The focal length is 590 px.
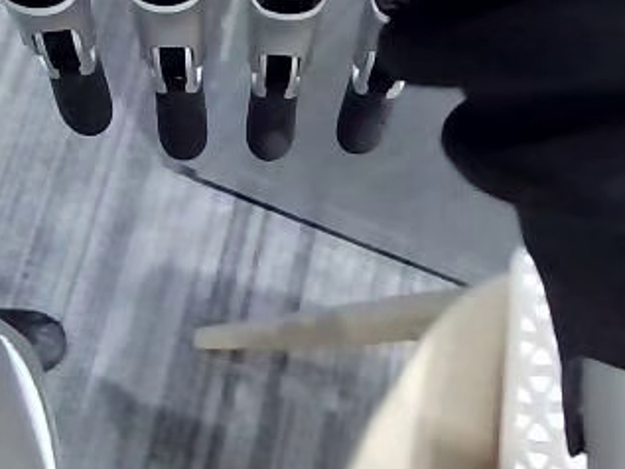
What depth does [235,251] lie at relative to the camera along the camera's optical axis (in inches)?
23.92

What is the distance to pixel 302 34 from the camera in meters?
0.143

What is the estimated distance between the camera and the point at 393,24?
70mm

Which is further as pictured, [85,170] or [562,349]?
[85,170]

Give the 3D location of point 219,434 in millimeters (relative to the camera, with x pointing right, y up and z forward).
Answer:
(-90, -192, 569)

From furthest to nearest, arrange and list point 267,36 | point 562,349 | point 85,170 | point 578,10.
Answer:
point 85,170, point 267,36, point 562,349, point 578,10

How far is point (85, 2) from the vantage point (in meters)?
0.133

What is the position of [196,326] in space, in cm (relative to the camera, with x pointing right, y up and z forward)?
(-11.5, -9.0, 57.9)

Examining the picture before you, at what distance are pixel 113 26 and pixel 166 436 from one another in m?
0.407

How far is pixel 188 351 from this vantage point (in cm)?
57.2

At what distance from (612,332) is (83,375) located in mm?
534

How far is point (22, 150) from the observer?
54.6 cm

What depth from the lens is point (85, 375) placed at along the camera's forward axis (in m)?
0.533

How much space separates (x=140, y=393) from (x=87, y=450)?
65 millimetres

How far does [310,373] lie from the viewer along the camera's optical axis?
0.613 meters

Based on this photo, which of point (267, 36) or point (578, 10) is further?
point (267, 36)

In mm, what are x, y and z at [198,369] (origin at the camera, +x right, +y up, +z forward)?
(-111, -130, 572)

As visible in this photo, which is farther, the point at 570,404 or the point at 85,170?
the point at 85,170

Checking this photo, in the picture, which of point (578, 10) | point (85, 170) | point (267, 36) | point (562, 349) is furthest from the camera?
point (85, 170)

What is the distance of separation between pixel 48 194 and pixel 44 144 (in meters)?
0.048

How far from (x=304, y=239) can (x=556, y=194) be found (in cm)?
57.9

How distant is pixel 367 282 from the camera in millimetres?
658

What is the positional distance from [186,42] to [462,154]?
0.319 feet
